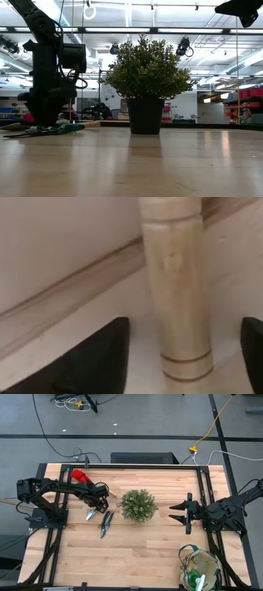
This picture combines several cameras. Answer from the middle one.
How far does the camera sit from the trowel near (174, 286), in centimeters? roughly 8.6 centimeters
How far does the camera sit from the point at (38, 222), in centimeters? roughly 10.1 centimeters
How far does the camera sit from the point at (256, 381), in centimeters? roughly 9.1 centimeters
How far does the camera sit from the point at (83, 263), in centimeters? roughly 10.4 centimeters
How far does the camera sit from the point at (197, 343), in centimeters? roughly 9.3 centimeters
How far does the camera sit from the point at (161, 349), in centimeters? roughly 9.9 centimeters
